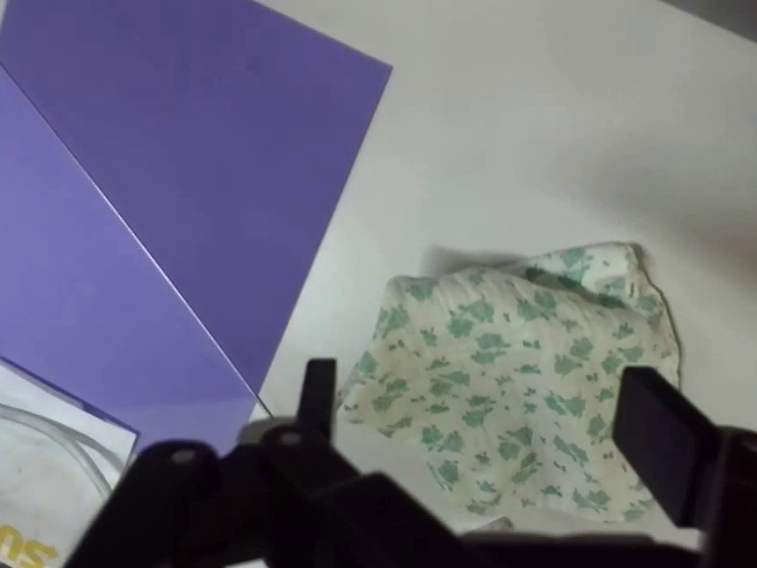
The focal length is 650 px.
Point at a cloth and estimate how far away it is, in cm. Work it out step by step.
Pixel: (482, 382)
Opposite edges: (502, 513), (515, 263)
Size in pixels = √((515 − 502)² + (513 − 263)²) = 250 px
Real size ≈ 18.0 cm
Depth = focal length × real size ÷ size in pixels = 650 × 18.0 ÷ 250 = 46.8 cm
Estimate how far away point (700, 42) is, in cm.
38.3
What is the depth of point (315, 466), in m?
0.111
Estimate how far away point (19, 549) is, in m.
0.532
